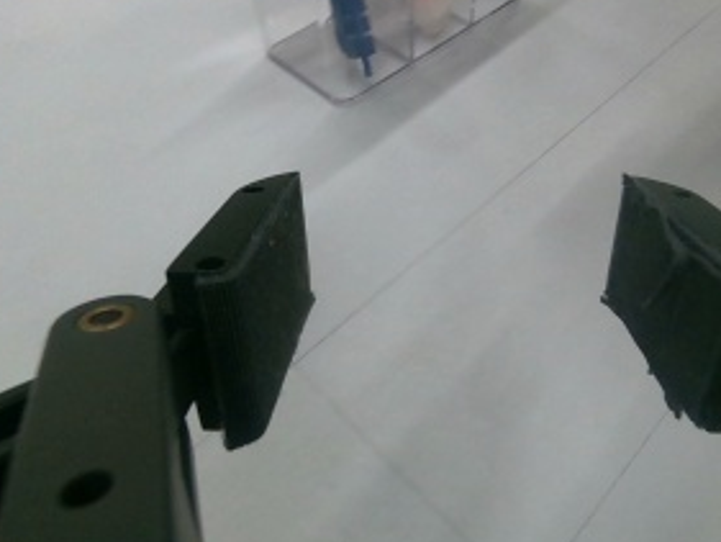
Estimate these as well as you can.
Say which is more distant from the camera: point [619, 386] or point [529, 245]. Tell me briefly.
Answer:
My answer is point [529, 245].
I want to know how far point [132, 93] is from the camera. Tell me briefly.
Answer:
Maybe 26.0 cm.
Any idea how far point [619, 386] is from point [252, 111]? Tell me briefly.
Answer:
I'd say 18.4 cm.
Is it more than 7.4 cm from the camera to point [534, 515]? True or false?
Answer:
true
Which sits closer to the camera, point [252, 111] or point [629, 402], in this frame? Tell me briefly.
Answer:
Point [629, 402] is closer.
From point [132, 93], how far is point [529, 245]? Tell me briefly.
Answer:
About 18.8 cm, straight-line.
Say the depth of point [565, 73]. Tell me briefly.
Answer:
Point [565, 73] sits about 24.6 cm away.
